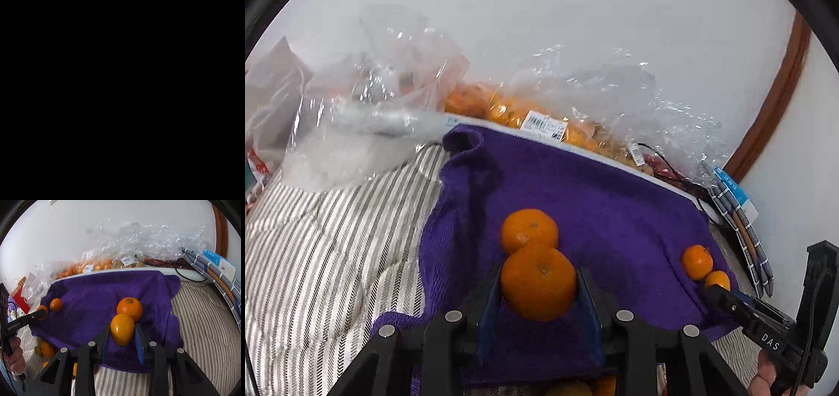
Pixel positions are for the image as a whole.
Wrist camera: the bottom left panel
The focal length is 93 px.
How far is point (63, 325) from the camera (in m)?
0.180
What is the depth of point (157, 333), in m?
0.126
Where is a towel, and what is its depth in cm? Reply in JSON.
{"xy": [90, 302], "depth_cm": 21.6}
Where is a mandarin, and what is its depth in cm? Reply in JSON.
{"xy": [56, 305], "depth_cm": 20.3}
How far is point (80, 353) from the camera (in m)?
0.060
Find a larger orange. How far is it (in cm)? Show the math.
Pixel: (130, 307)
Edges: (118, 302), (142, 313)
Apparent size = √((142 − 118)² + (313 − 302)²) = 26 px
Real size ≈ 4.2 cm
Depth = focal length × real size / apparent size = 93 × 4.2 / 26 = 15.0 cm
